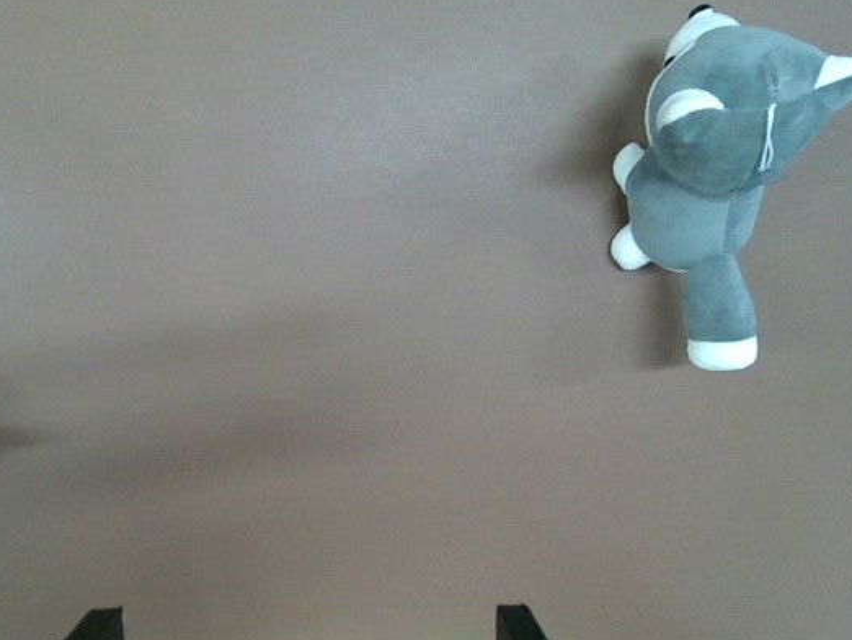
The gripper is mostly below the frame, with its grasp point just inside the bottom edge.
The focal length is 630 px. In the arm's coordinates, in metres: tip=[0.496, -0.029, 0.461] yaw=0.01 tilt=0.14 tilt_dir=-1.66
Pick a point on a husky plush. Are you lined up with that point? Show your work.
Husky plush: at (743, 97)
Going straight down, the gripper lands at: (343, 326)
Error right in the picture ~ 0.272 m
Error up in the picture ~ 0.177 m
Picture right, in the arm's axes = (cos(yaw), sin(yaw)) = (cos(0.01), sin(0.01)) = (1.000, 0.010)
Picture up, in the arm's axes = (-sin(yaw), cos(yaw)) = (-0.010, 1.000)
Move = error right * picture right + error up * picture up = 0.272 * (1.000, 0.010) + 0.177 * (-0.010, 1.000) = (0.270, 0.180) m
Goal = tip + move = (0.496, -0.029) + (0.270, 0.180) = (0.766, 0.151) m
Distance to move = sqrt(0.270**2 + 0.180**2) = 0.324 m
Lined up (within 0.02 m)? 0.324 >= 0.02, so no
